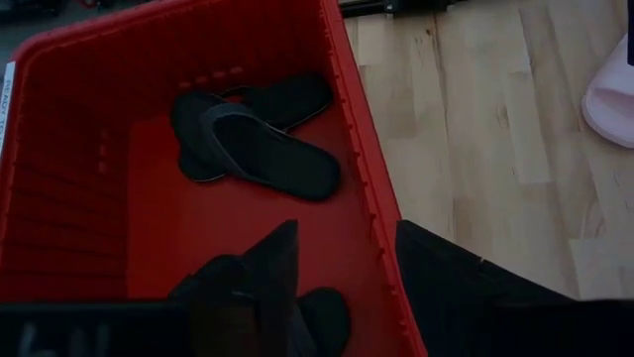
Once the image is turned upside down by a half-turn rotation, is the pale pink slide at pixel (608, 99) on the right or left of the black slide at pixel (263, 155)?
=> Left
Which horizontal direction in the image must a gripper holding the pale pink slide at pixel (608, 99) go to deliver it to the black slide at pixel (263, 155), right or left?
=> Left
